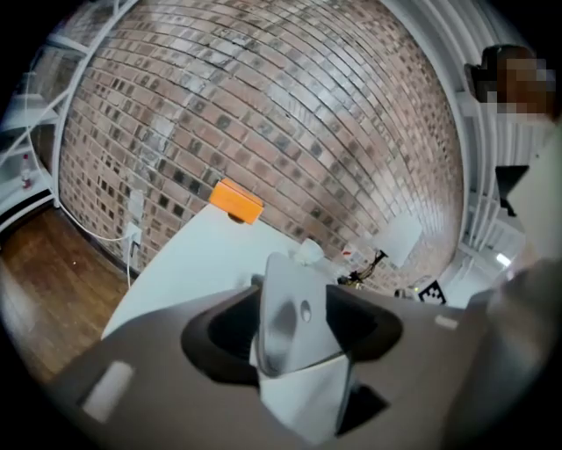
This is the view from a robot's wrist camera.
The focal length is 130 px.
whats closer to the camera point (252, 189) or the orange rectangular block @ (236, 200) The orange rectangular block @ (236, 200).
